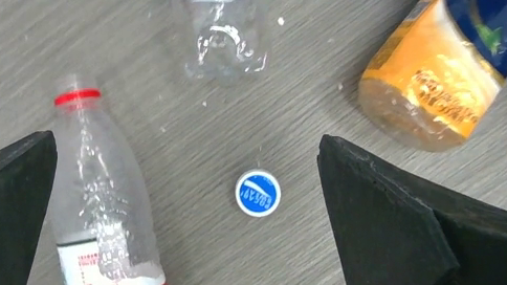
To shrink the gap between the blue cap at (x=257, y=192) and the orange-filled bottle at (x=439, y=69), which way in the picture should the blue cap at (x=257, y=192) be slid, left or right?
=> right
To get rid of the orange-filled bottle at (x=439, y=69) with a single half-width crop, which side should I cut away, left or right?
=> right
